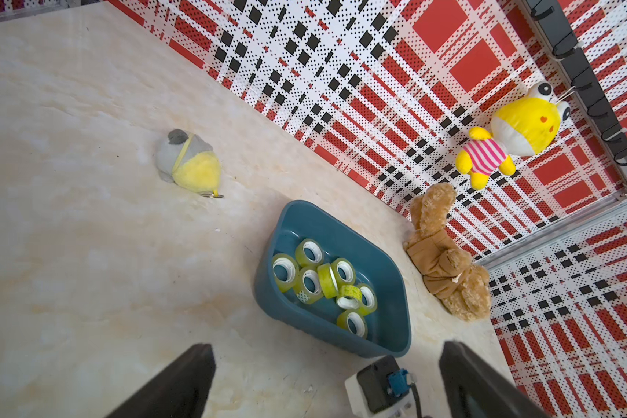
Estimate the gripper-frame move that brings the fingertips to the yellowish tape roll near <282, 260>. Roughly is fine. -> 6 centimeters to the left, 13 centimeters down, 23 centimeters forward.
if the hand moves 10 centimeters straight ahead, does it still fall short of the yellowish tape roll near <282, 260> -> Yep.
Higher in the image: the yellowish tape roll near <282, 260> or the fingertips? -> The yellowish tape roll near <282, 260>.
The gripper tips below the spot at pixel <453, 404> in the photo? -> Nope.
